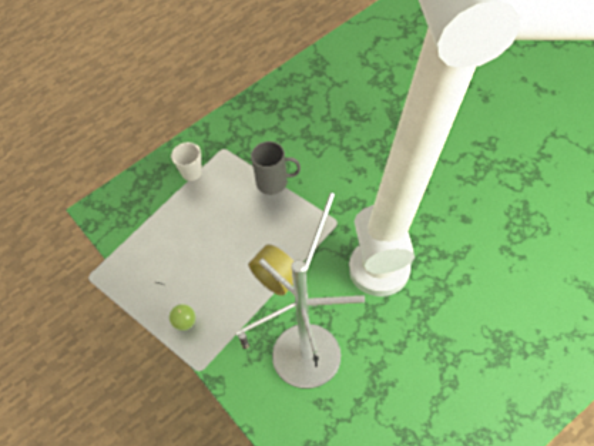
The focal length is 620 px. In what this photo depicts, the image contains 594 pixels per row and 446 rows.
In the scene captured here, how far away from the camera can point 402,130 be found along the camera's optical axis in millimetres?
1062

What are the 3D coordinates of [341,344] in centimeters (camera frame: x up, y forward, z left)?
(-27.2, 138.1, -9.6)

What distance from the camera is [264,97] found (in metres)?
1.797

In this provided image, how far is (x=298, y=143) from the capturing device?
5.579 feet

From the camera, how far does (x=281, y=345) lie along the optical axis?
137.0 cm

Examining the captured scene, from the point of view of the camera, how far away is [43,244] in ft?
7.646

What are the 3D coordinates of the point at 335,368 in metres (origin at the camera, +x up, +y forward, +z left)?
(-0.316, 1.336, -0.081)

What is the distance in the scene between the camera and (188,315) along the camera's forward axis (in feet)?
4.526

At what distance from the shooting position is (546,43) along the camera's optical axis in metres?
1.846

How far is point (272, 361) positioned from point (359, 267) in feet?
0.972

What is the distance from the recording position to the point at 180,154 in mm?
1633

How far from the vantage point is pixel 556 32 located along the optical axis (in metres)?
0.898

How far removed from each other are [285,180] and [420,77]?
68.2 centimetres

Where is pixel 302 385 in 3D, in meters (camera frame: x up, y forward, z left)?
(-0.350, 1.318, -0.011)

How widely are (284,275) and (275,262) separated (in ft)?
0.093
